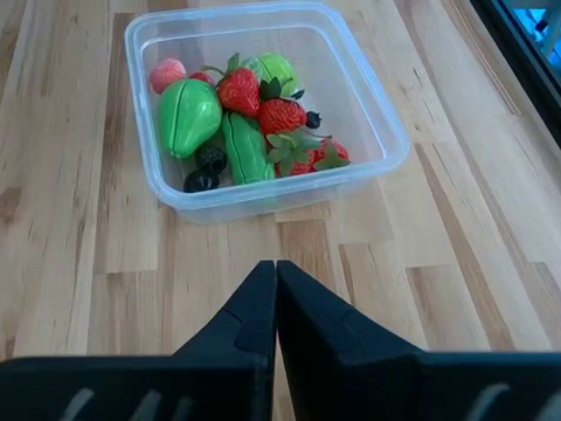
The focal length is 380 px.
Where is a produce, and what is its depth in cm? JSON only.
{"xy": [239, 121], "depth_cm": 29.6}
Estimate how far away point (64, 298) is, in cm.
25.2
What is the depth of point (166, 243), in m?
0.275
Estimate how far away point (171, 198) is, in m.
0.220
